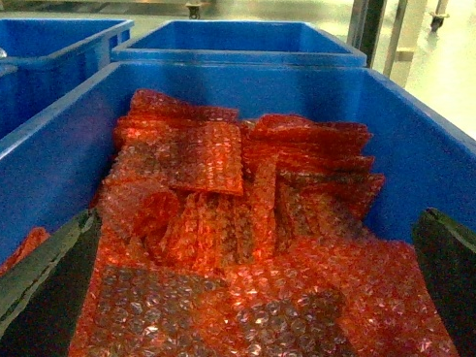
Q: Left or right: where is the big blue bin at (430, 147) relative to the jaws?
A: Right.
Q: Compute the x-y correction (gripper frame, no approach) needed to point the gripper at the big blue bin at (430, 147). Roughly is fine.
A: Right by 17 cm, down by 11 cm.
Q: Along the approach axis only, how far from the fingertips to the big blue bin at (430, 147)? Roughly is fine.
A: 21 cm.
